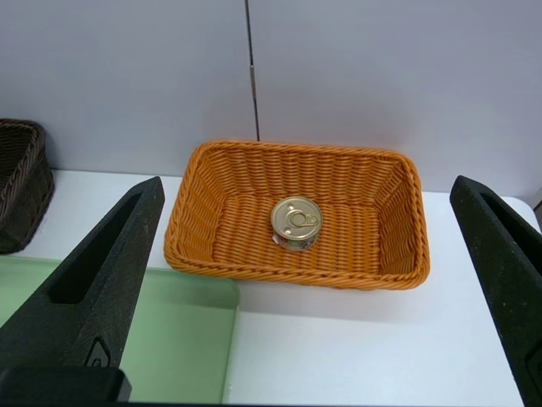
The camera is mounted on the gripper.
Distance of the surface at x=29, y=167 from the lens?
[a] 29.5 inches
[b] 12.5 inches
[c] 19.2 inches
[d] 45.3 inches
[c]
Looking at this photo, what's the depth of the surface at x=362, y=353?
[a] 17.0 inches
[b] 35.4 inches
[a]
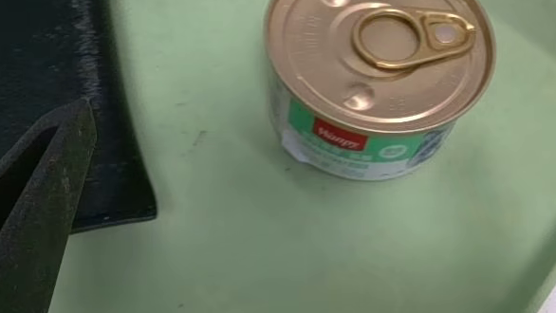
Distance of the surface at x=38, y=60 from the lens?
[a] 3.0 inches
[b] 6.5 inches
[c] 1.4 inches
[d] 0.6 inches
[b]
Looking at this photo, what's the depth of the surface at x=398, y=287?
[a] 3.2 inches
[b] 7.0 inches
[b]
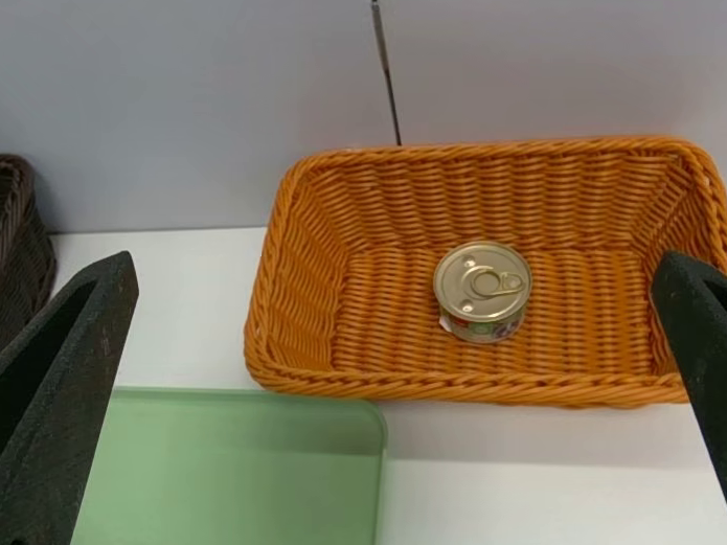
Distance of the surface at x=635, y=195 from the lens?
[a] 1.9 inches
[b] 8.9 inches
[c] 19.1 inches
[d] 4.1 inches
[c]
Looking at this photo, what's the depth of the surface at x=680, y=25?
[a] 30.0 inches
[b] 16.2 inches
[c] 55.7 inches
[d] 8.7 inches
[b]
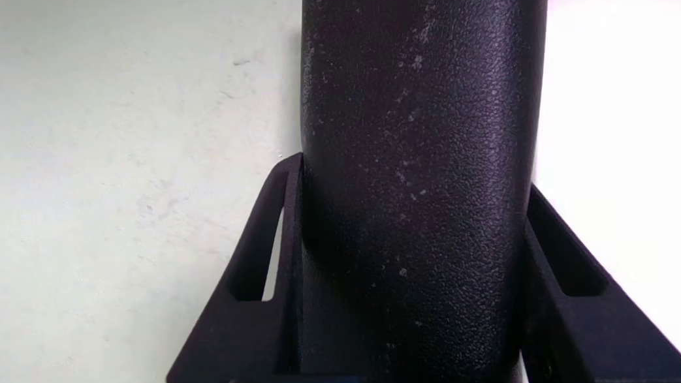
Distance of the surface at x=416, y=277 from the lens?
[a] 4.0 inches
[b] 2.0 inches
[a]
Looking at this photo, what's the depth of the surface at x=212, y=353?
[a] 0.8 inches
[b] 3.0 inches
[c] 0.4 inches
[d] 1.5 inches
[b]
